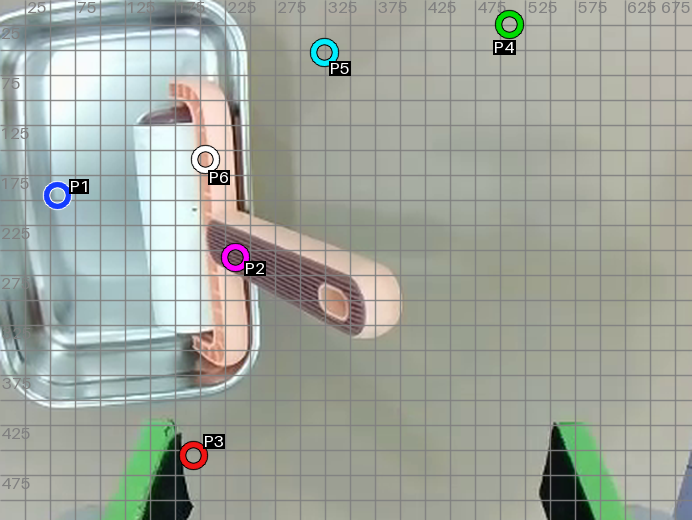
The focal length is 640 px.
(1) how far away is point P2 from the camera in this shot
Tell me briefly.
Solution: 25.8 centimeters or so.
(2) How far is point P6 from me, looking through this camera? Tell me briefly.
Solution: Around 26.7 centimeters.
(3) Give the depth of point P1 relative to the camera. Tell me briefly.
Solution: About 31.2 centimeters.
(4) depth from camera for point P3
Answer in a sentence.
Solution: It's roughly 37.3 centimeters from the lens.
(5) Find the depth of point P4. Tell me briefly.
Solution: Approximately 33.7 centimeters.
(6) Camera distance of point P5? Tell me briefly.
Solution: 32.2 centimeters, roughly.
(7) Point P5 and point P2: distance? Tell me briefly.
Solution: ~12.8 centimeters
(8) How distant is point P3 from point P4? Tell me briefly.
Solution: Looks like 31.3 centimeters.
